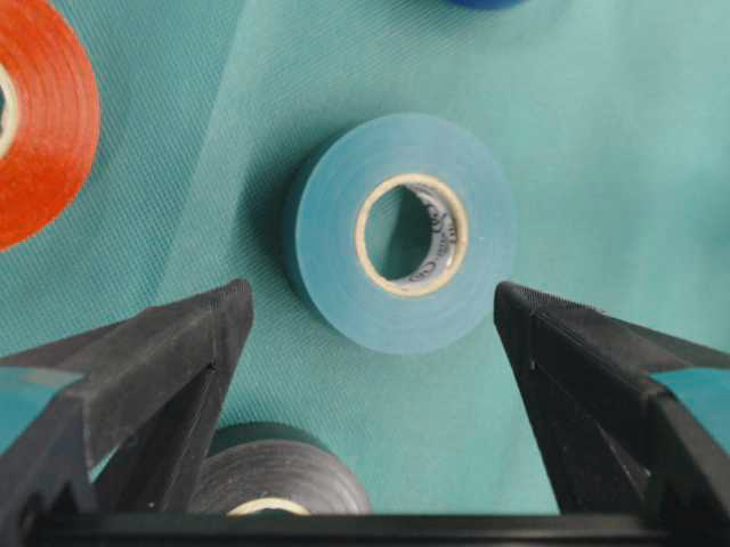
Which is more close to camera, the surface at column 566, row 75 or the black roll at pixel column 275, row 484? black roll at pixel column 275, row 484
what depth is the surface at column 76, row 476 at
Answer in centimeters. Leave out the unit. 9.3
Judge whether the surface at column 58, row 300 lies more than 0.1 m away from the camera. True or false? True
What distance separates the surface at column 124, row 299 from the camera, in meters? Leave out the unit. 0.207
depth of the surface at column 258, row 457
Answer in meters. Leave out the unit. 0.204
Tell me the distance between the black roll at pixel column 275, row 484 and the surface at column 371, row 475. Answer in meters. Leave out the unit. 0.042
